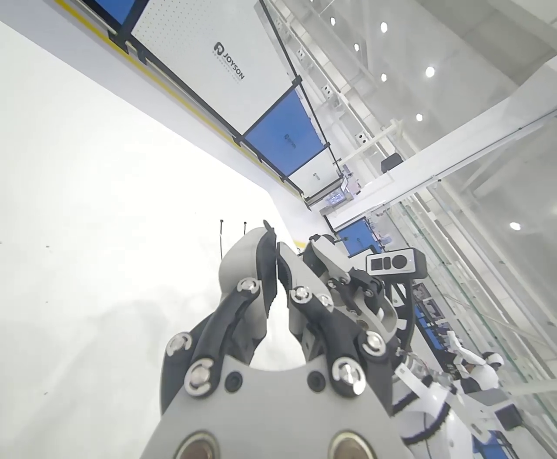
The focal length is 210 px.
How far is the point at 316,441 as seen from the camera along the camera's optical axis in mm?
47

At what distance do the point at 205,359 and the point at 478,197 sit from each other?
5016 mm

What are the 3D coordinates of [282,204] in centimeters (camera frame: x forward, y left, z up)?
(267.6, -8.8, 52.6)

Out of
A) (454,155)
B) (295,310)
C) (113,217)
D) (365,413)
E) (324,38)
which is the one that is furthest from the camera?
(324,38)

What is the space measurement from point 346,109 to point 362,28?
4.154 feet

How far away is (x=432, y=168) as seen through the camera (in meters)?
2.992

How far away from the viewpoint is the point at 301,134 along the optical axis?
253.0cm

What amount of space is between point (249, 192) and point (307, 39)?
5704 mm

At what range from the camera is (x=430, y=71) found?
2.938 metres

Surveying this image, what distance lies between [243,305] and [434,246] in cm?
537.1

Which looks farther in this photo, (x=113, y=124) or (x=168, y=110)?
(x=168, y=110)

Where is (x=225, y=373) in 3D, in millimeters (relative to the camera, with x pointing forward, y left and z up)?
(62, 16, -41)

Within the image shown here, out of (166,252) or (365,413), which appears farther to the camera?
(166,252)

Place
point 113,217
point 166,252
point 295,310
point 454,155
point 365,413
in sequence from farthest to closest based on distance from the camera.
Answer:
point 454,155 → point 166,252 → point 113,217 → point 295,310 → point 365,413

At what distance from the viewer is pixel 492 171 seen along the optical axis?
2.955 meters

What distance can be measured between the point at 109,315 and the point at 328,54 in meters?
5.986

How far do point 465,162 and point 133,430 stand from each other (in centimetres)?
412.5

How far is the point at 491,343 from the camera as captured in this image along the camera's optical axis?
11.880ft

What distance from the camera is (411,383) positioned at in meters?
0.158

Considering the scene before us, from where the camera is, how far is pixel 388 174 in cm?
339.6

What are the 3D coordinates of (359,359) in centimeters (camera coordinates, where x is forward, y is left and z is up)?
(6.8, -2.9, -4.1)

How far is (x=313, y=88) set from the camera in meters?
4.204

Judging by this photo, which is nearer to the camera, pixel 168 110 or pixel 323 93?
pixel 168 110
